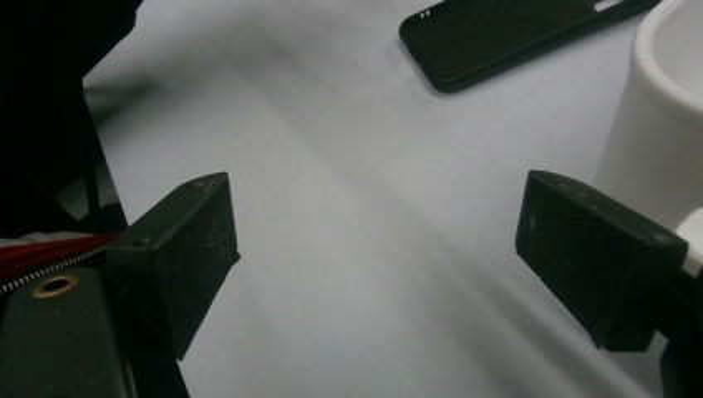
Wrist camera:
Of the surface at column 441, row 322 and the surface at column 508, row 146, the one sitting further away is the surface at column 508, row 146.
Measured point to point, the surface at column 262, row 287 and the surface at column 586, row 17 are 8.9in apart.
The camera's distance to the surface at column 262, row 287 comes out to 6.7in.
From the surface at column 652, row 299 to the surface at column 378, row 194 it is 4.8in.
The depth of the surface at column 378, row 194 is 7.0in.
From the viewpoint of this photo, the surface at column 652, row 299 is 2.7in away.
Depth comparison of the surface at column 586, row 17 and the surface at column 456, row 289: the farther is the surface at column 586, row 17.
